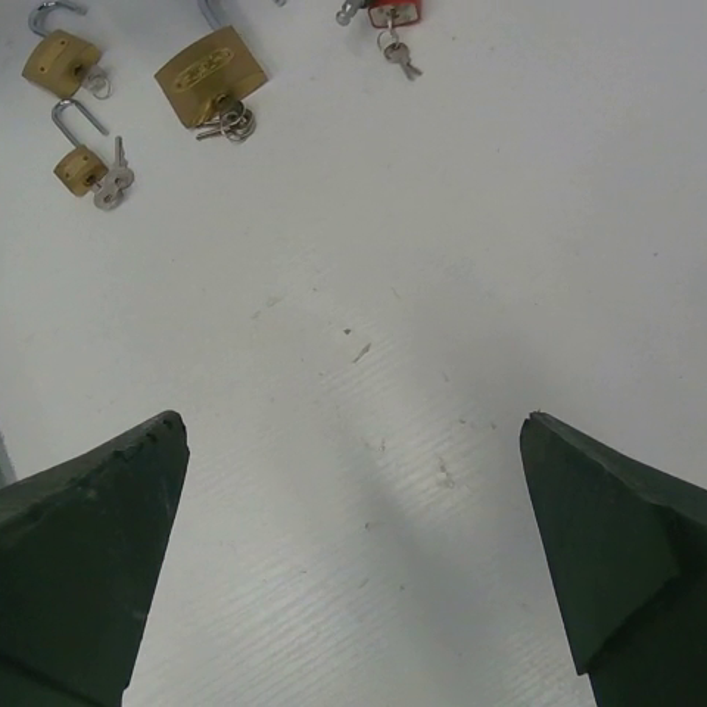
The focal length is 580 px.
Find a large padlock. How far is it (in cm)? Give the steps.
Position in the image: (212, 74)
Opposite edges: (162, 90), (239, 37)
Span in the image = √((239 − 162)² + (90 − 37)²) = 93 px
Actual span ≈ 6.5 cm
Distance from the camera = focal length × actual span ÷ span in the image = 580 × 6.5 ÷ 93 = 40.5 cm
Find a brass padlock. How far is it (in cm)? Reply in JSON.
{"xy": [65, 67], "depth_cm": 42.4}
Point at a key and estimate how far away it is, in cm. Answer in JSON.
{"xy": [395, 52], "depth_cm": 38.1}
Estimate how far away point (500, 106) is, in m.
0.358
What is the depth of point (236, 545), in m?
0.328
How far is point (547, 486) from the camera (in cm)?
13.2
